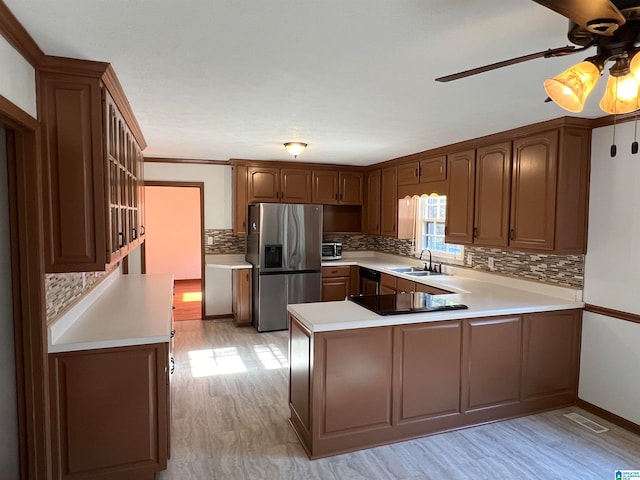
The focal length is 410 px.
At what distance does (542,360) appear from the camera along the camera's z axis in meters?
3.12

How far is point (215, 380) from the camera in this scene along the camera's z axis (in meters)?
3.73

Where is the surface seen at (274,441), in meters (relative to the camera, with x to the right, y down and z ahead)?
(-0.30, 1.34, 2.75)

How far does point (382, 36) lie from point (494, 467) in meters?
2.45

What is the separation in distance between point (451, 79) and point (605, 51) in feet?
1.45

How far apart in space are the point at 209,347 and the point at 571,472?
3499mm

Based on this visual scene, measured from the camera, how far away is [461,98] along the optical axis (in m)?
2.46

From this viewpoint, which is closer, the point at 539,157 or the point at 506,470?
the point at 506,470

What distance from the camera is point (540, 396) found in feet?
10.3

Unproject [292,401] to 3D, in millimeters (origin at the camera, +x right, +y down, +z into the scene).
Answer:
(-196, 1154, 2955)

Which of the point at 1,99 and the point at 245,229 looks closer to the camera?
the point at 1,99

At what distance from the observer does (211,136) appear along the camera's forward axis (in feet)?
12.3

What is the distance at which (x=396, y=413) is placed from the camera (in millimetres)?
2721

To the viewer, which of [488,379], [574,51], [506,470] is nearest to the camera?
[574,51]

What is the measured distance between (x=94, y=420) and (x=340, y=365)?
1.38 m

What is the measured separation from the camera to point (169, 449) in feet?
8.20

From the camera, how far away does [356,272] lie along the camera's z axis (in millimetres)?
5715

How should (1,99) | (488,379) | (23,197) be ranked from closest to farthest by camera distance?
1. (1,99)
2. (23,197)
3. (488,379)

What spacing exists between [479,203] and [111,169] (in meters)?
2.98

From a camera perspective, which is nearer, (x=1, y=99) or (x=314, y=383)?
(x=1, y=99)

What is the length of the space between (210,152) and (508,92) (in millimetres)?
3400

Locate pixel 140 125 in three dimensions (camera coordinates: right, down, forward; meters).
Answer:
(-1.44, -0.92, 3.31)

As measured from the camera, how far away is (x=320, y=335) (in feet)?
8.19
